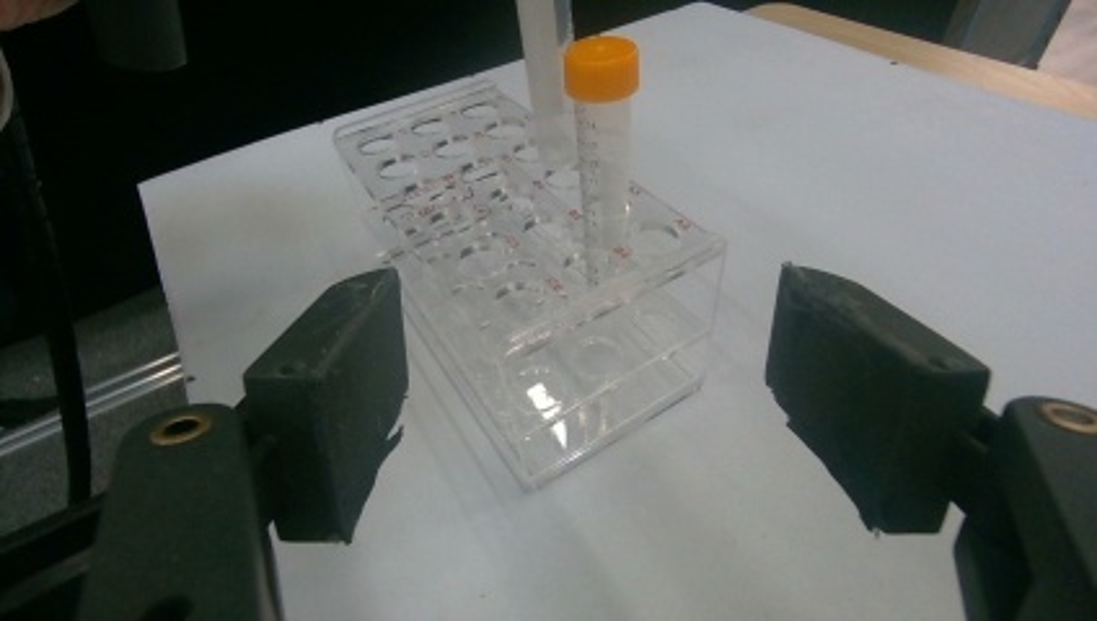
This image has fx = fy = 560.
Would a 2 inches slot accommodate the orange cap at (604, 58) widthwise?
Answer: Yes.
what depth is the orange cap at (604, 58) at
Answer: About 151 millimetres.
